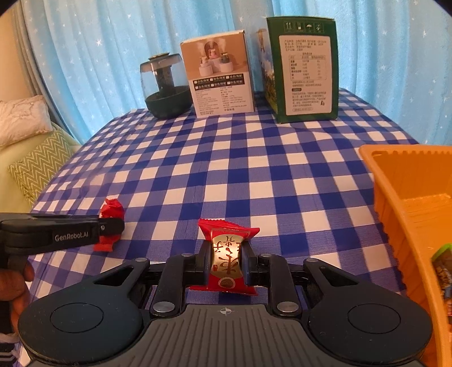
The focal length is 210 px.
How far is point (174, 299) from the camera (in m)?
0.060
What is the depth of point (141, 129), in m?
0.485
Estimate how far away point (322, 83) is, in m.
0.315
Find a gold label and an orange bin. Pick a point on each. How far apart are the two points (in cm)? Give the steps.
Gold label: at (226, 254), depth ≈ 12.9 cm
Orange bin: at (395, 181), depth ≈ 18.6 cm
Gap across the image ≈ 20.4 cm
Depth gap = 18.6 - 12.9 = 5.7 cm
Distance = sqrt(gap across the image^2 + depth gap^2) = sqrt(20.4^2 + 5.7^2) = 21.2 cm
